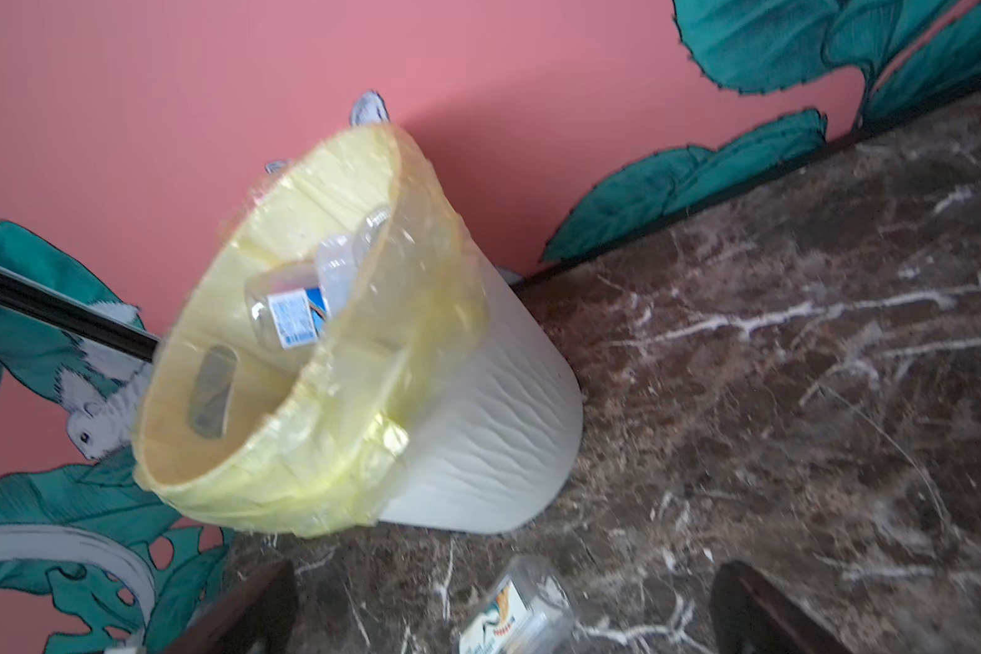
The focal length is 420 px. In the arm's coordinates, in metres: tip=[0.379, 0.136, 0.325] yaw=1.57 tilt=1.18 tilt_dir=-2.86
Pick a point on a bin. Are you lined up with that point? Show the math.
Bin: pixel (491, 436)
Spot straight below the gripper: (732, 641)
Gap right in the picture ~ -0.105 m
Gap up in the picture ~ 0.117 m
Picture right, in the arm's axes = (cos(yaw), sin(yaw)) = (cos(1.57), sin(1.57)) = (0.001, 1.000)
Picture up, in the arm's axes = (-sin(yaw), cos(yaw)) = (-1.000, 0.001)
Move = gap right * picture right + gap up * picture up = -0.105 * (0.001, 1.000) + 0.117 * (-1.000, 0.001) = (-0.117, -0.105) m
New position = tip + move = (0.379, 0.136) + (-0.117, -0.105) = (0.262, 0.031) m
Length of the move = sqrt((-0.117)**2 + (-0.105)**2) = 0.157 m
Lined up (within 0.02 m)? 0.157 >= 0.02, so no
